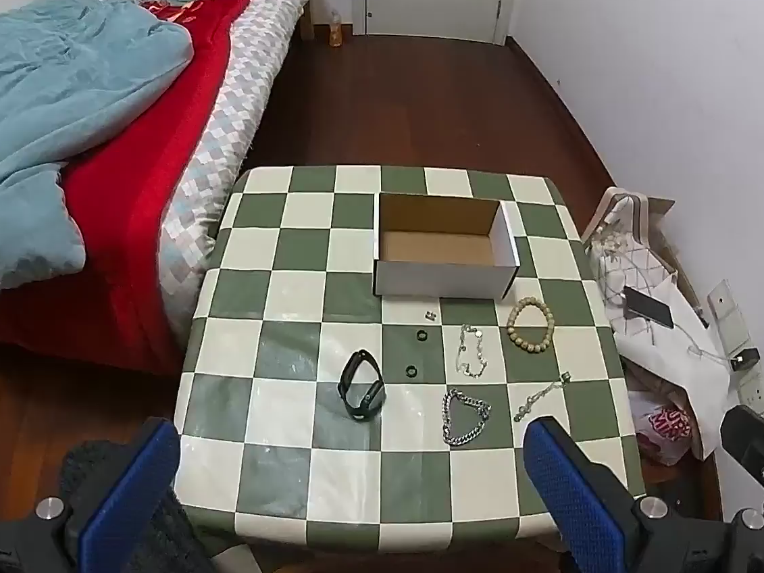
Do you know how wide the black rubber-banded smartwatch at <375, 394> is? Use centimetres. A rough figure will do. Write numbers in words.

Five centimetres

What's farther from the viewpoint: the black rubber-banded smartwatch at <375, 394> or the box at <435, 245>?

The box

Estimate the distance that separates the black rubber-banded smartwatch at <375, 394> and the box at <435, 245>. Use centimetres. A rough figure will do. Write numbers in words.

Twenty-five centimetres

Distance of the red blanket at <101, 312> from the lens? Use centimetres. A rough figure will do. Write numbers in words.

Sixty-three centimetres

